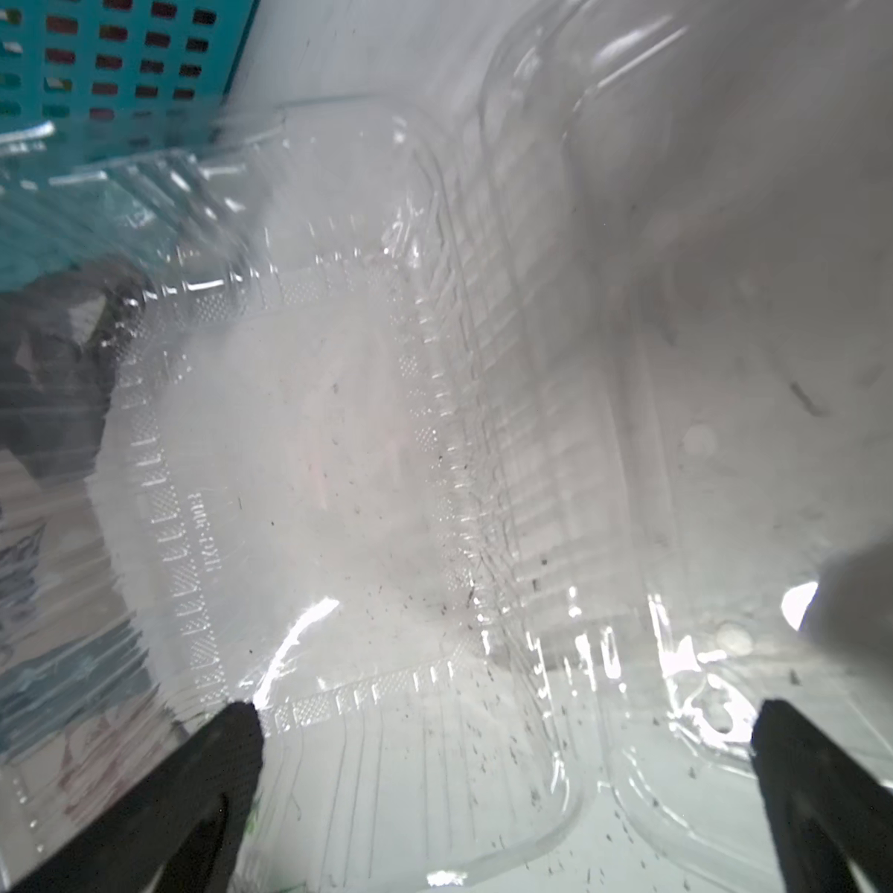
Question: Determine, in the wrist camera frame, whether the TCP must shift up or down to point straight at the teal perforated basket at pixel (28, 61).
1: down 2: up
Answer: 2

Question: What's the left-right separation from the fingertips to the teal perforated basket at pixel (28, 61)?
1: left: 16.2 centimetres 2: right: 16.2 centimetres
Answer: 1

Question: Forward gap along the gripper's axis between gripper tips and the teal perforated basket at pixel (28, 61)?
1: 13.9 centimetres 2: 22.6 centimetres
Answer: 1

